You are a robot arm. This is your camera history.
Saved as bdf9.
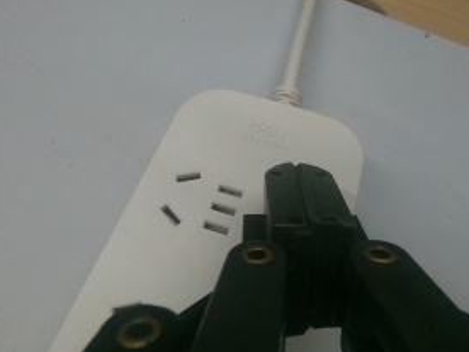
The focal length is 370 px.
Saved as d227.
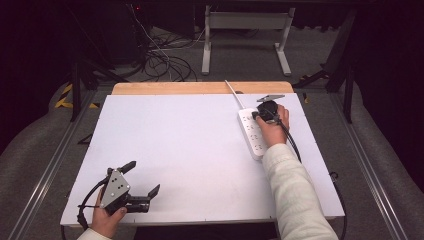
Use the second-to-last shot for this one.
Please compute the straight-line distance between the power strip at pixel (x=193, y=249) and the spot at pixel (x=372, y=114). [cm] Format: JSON {"answer_cm": 11.0}
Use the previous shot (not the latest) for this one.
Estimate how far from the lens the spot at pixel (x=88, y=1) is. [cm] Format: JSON {"answer_cm": 20.5}
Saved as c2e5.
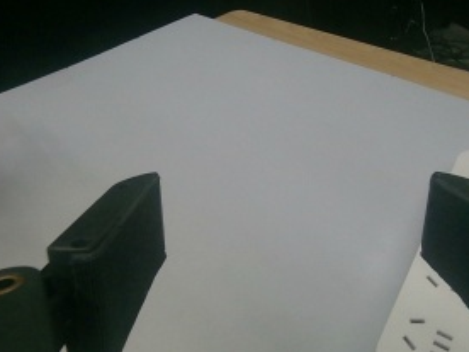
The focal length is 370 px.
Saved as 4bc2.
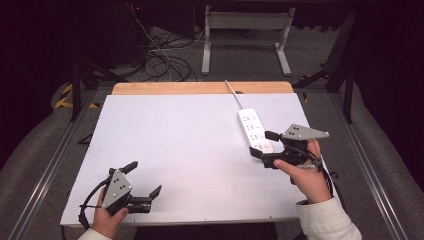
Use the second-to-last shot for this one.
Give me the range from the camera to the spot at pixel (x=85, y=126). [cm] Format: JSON {"answer_cm": 43.4}
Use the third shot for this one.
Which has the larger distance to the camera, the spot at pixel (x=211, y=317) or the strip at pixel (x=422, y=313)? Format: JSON {"answer": "spot at pixel (x=211, y=317)"}
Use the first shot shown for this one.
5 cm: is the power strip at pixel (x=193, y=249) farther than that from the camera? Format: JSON {"answer": true}
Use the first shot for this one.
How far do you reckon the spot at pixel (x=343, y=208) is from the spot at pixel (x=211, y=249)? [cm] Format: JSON {"answer_cm": 4.2}
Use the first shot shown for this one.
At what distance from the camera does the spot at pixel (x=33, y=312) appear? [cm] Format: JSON {"answer_cm": 12.9}
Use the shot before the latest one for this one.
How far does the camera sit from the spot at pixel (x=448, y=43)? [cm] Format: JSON {"answer_cm": 167.9}
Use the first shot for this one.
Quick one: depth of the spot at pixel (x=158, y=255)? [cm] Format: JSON {"answer_cm": 10.4}
